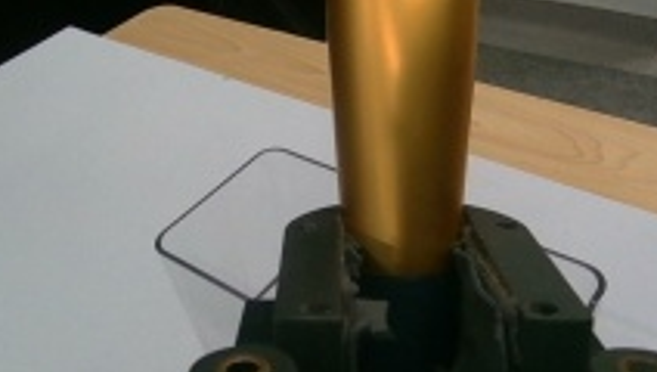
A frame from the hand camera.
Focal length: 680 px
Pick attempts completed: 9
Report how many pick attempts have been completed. 9 pick attempts have been completed.
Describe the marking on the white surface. a dark rounded-corner outline
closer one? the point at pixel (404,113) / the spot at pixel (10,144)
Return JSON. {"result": "point at pixel (404,113)"}
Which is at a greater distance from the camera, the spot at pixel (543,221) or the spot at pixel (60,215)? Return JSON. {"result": "spot at pixel (60,215)"}
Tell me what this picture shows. A dark gripper is around a shiny gold cylindrical object above a white surface with a dark outline, with a light wood surface behind it.
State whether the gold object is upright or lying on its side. The gold object is upright.
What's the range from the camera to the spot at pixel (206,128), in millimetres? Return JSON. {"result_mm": 451}
